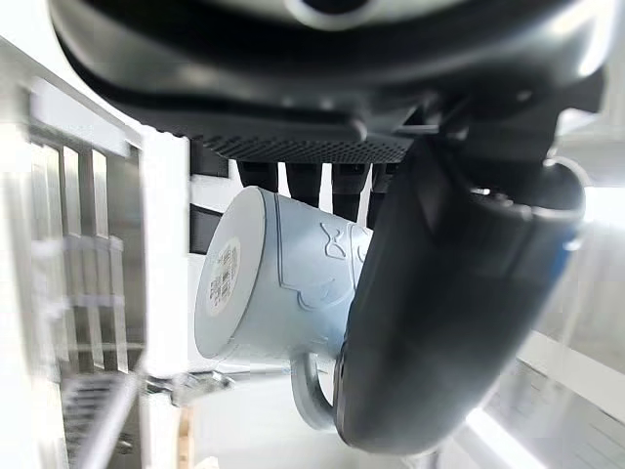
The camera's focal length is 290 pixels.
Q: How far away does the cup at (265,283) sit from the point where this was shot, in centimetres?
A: Approximately 9.1 cm.
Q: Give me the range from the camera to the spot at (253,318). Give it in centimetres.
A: Approximately 9.1 cm.
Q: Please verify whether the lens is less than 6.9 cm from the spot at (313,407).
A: No.
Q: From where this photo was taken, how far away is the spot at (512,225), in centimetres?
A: Approximately 4.5 cm.
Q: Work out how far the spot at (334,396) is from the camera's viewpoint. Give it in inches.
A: Approximately 3.3 in.
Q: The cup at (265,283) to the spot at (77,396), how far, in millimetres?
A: Approximately 497 mm.
